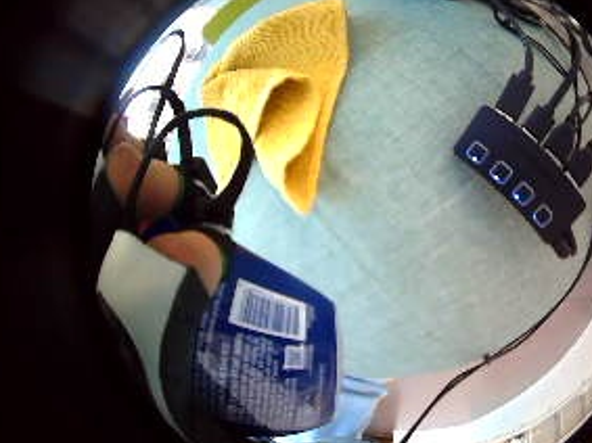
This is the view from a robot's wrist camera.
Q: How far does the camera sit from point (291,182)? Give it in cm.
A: approx. 14.7 cm
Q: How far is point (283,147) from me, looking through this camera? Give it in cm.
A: approx. 14.1 cm
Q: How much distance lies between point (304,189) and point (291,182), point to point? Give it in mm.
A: approx. 13 mm
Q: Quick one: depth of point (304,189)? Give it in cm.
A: approx. 14.4 cm
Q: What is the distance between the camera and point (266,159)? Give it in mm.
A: approx. 154 mm
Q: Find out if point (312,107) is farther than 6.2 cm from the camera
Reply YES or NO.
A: YES
